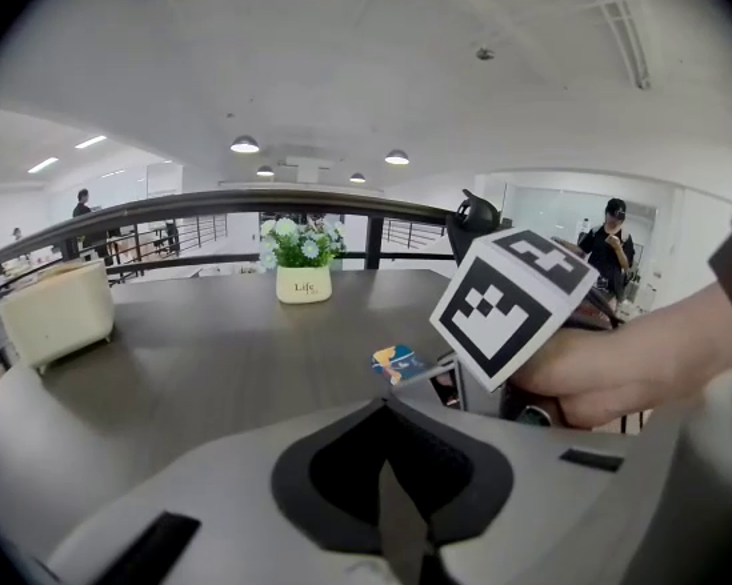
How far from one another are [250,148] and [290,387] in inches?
160.78

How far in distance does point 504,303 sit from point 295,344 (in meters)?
0.28

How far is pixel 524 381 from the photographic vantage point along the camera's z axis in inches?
4.30

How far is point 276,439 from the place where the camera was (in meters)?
0.06

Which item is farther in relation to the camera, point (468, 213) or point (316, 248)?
point (468, 213)

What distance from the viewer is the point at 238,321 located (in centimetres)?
34.2

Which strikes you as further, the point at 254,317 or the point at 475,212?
the point at 475,212

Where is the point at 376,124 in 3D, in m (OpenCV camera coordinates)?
(0.182, -3.504, 3.554)

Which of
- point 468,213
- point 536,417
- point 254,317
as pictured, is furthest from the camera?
point 468,213

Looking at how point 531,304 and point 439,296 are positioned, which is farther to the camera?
point 439,296

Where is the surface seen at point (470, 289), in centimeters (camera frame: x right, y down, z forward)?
(6.0, -0.2, 10.9)

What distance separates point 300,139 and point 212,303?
5.11 metres

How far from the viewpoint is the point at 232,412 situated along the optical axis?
175 mm

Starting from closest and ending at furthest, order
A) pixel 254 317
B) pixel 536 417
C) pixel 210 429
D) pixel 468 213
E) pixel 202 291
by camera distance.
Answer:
pixel 536 417 → pixel 210 429 → pixel 254 317 → pixel 202 291 → pixel 468 213

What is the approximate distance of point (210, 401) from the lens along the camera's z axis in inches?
7.10

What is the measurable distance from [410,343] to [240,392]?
0.831 feet

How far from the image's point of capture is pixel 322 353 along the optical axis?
11.13 inches

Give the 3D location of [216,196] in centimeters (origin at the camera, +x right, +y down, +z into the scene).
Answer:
(-49.9, -32.4, 56.4)

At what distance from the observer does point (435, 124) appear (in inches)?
131.38

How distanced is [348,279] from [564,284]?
57.3cm

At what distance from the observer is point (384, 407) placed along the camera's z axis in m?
0.09

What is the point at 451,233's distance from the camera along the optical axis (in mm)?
704

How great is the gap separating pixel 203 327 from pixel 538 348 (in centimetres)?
44.6
